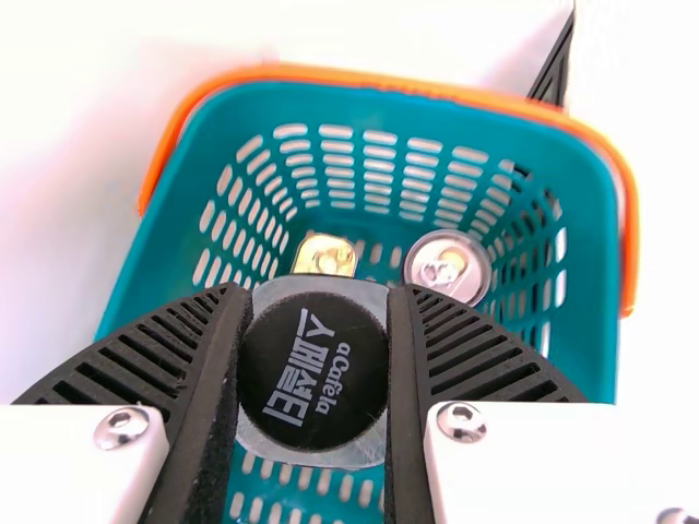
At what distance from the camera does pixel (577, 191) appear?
Estimated at 25.9 centimeters.
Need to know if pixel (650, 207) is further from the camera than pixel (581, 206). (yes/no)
yes
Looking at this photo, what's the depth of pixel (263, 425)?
It's about 9.9 centimeters away.
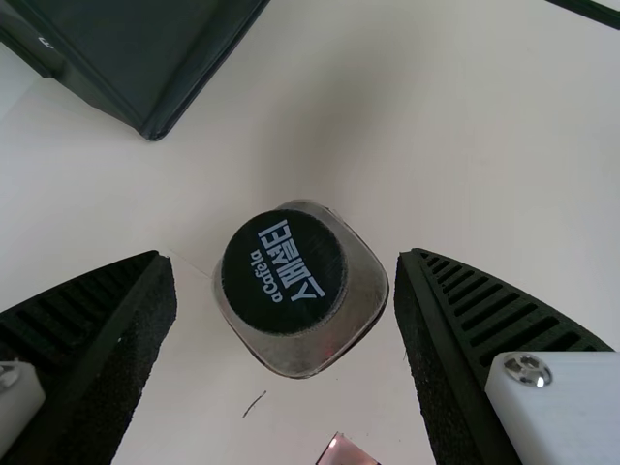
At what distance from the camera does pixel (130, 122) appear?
Estimated at 29.9 centimeters.
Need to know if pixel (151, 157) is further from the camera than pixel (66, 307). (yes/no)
yes
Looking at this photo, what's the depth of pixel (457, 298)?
It's about 9.6 centimeters away.
